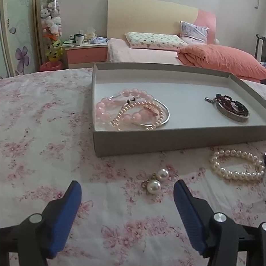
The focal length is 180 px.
sensor-to-pink floral bedspread at pixel column 0, row 140 distance: 194 millimetres
the surface at column 227, row 41 z-depth: 2234 millimetres
the pink floral bedspread at pixel column 0, row 140 to the surface at column 235, row 57 straight line: 1508 millimetres
the surface at column 231, row 230 depth value: 62 millimetres
the surface at column 30, row 235 / the surface at column 198, row 158 distance: 187 millimetres
range the surface at column 41, row 59 to the surface at column 25, row 100: 2145 millimetres
direct distance the surface at column 231, row 230–the surface at column 227, row 41: 3038 millimetres
which nearer the surface at column 30, row 235 vs the surface at column 25, row 100: The surface at column 30, row 235
